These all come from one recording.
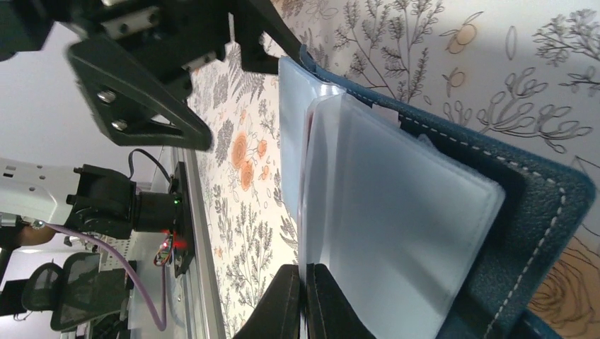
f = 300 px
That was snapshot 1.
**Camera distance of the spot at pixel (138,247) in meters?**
0.84 meters.

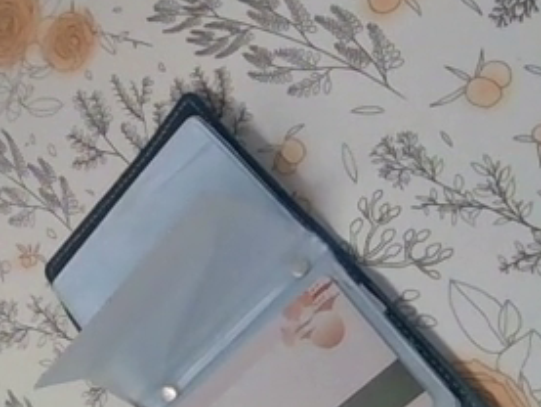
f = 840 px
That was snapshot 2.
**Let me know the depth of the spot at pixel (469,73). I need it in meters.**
0.29 meters.

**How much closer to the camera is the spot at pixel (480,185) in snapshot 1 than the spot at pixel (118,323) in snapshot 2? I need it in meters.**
0.22 meters.

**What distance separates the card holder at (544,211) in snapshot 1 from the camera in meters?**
0.06 meters.

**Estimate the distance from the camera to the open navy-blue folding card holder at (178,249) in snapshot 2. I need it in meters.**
0.28 meters.

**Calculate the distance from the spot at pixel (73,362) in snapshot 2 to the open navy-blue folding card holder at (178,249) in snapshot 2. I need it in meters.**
0.06 meters.

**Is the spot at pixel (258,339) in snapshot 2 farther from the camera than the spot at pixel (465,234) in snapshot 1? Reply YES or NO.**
YES.

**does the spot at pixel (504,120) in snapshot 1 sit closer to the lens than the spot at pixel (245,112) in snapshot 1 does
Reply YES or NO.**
YES.

